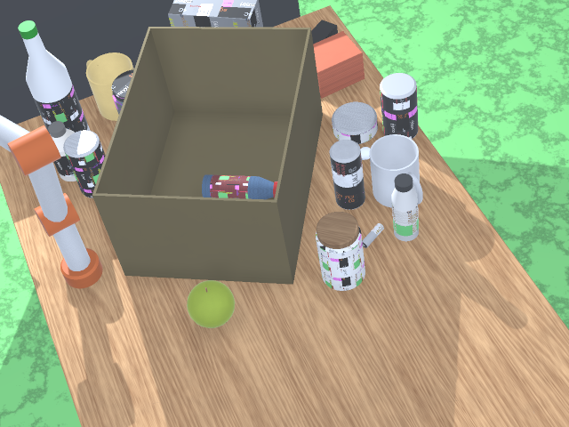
Query: If I'm looking through this camera, how far away is the bottle at (404, 208)?
Options: 3.63 m | 1.76 m | 0.85 m | 7.50 m
Result: 1.76 m
Query: If I'm looking through this camera, how far away is the surface at (431, 20)?
Options: 4.91 m | 3.21 m
Result: 3.21 m
Query: If I'm looking through this camera, how far away is the can at (348, 174)?
Options: 1.14 m | 0.71 m | 1.81 m
Result: 1.81 m
